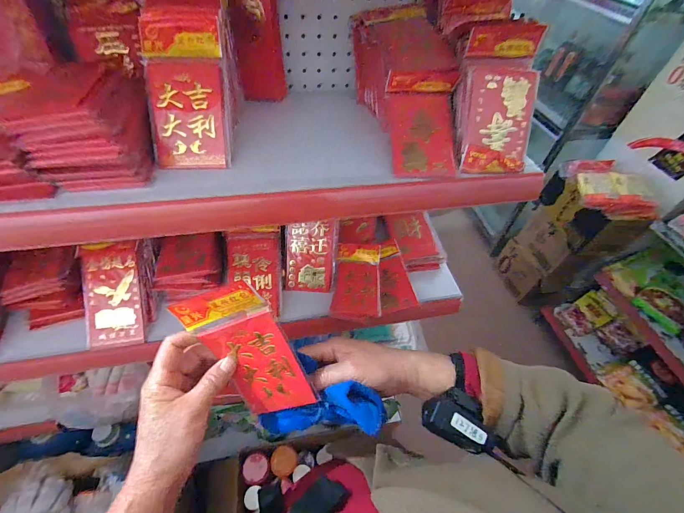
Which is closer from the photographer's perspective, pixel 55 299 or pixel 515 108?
pixel 515 108

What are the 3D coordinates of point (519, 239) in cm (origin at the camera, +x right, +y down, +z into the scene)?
(90.5, -8.7, 162.0)

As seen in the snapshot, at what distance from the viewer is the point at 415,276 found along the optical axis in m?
0.621

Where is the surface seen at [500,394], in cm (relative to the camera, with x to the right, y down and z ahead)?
(16.0, 13.9, 32.1)

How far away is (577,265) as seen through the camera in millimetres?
1378

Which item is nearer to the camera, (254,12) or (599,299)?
(254,12)

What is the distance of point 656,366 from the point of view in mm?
1167

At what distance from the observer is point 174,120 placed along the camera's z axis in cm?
36.8

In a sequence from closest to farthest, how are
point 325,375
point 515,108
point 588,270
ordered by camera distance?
1. point 325,375
2. point 515,108
3. point 588,270

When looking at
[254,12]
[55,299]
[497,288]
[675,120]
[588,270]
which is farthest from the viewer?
[497,288]

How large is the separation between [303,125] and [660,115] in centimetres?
132.8

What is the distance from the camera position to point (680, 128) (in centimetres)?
106.8

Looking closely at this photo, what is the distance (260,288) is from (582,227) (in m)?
1.275

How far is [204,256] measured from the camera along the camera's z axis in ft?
1.882

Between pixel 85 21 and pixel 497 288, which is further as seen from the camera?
pixel 497 288

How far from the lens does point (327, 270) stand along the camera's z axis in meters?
0.623

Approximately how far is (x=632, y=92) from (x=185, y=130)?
1593 mm

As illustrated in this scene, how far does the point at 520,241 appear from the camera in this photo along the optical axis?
1.624 m

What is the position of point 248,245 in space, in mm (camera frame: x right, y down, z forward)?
(-177, -21, 602)

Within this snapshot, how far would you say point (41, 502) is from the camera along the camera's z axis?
65.2cm

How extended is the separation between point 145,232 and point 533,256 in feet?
5.423

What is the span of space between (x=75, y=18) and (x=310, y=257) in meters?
0.465

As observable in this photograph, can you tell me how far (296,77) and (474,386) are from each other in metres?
0.527
